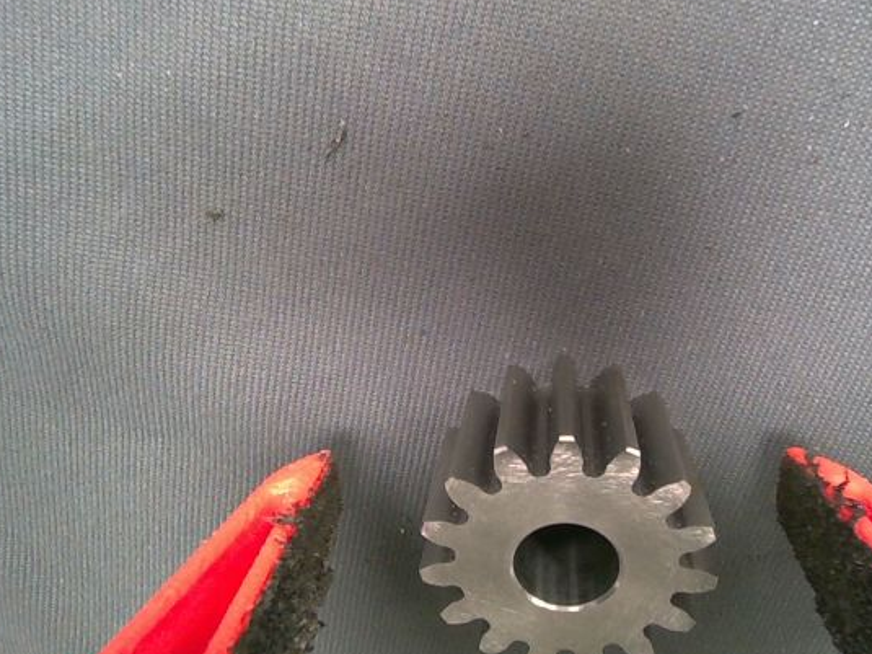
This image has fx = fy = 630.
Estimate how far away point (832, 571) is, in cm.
8.2
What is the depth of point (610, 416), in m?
0.087
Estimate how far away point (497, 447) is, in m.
0.079
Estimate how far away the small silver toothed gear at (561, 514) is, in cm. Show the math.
True size ≈ 3.8 cm
Opposite edges: (426, 510), (711, 519)
Size in pixels = √((711 − 426)² + (519 − 510)²) = 285 px
Depth = focal length × true size ÷ size in pixels = 630 × 3.8 ÷ 285 = 8.4 cm
